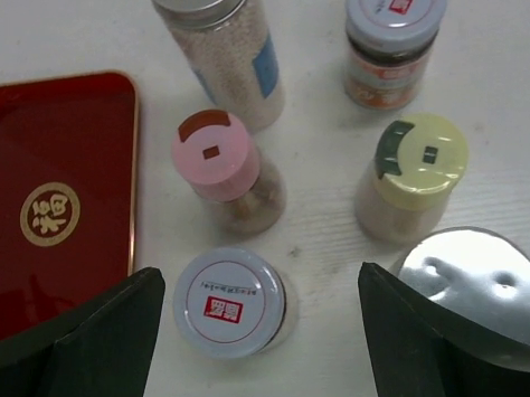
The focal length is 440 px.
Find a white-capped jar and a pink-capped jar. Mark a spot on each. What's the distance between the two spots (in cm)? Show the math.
White-capped jar: at (396, 5), depth ≈ 26.8 cm
Pink-capped jar: at (219, 159), depth ≈ 24.8 cm
Difference across the image ≈ 14.4 cm
Depth difference = 26.8 - 24.8 = 2.0 cm
Straight-line distance = √(difference across the image² + depth difference²) = √(14.4² + 2.0²) = 14.5 cm
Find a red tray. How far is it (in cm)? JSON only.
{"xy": [40, 234], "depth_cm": 37.0}
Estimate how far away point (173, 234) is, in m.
0.355
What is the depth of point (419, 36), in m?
0.265
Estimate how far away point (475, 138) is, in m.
0.337
